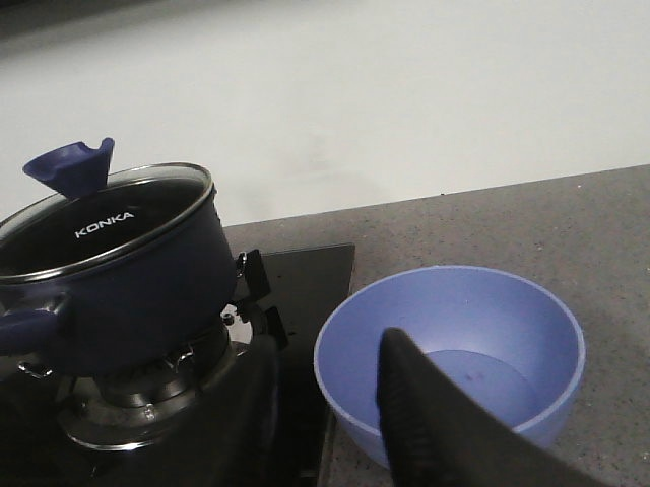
Is the lid knob inside a full-height crop that spans from the image's left edge to the gripper?
A) no
B) yes
Answer: B
Is the strip of image to the left of the lid knob wider than the strip to its right?
A) no
B) yes
Answer: A
Relative to the pot at (x=118, y=269), is the camera's pointing error a leftward one?
A) yes
B) no
Answer: B
Would the pot at (x=118, y=269) appear on the right or left if this photo were shown unmirrored?
A) right
B) left
Answer: B
